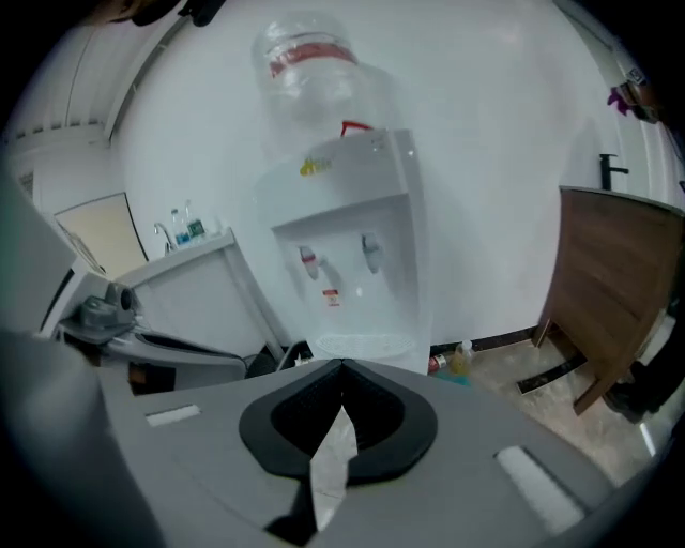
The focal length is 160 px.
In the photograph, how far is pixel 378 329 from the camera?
1.117 feet

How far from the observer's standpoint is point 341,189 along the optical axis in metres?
0.22

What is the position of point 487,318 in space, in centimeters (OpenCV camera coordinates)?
(61.0, 18.2, 54.0)

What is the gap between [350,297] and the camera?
1.075 feet

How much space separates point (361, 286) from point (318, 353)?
22.9 cm

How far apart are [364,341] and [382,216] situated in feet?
0.85

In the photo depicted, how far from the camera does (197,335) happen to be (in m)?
0.48

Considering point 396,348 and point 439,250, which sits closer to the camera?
point 396,348

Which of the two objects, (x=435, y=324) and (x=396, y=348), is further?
(x=435, y=324)

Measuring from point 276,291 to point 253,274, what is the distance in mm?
136

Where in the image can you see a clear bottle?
(316, 75)

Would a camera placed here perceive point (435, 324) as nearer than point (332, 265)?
No

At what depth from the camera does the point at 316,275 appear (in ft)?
1.08

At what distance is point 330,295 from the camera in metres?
0.34

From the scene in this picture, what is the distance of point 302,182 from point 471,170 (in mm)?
476

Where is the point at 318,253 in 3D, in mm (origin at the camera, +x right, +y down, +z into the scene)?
(-48, -43, 302)

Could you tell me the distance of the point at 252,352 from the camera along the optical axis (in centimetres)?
74.1

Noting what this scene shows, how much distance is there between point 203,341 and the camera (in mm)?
503
